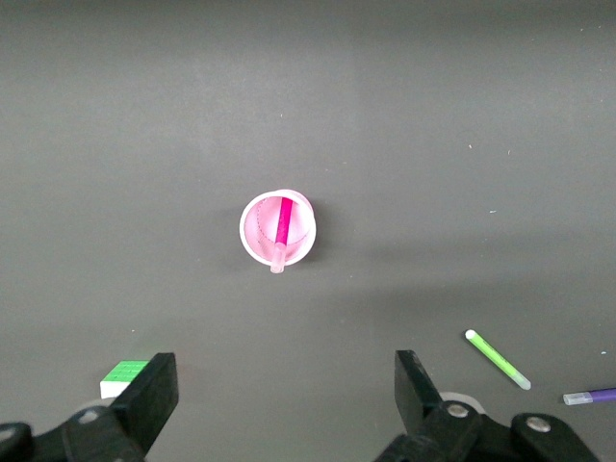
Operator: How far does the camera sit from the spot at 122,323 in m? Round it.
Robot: Roughly 0.57 metres from the viewpoint.
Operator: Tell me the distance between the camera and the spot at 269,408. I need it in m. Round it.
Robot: Roughly 0.59 metres.
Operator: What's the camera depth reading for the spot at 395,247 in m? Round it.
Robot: The camera is 0.54 metres from the spot at 395,247.
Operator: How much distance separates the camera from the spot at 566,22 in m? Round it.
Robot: 0.48 metres from the camera.
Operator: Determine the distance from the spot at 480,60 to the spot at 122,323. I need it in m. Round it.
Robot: Roughly 0.64 metres.
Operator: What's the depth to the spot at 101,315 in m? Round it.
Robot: Roughly 0.57 metres.
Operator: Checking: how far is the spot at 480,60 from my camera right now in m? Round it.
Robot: Roughly 0.49 metres from the viewpoint.
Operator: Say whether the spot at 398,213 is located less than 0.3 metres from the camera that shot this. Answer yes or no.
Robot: No.
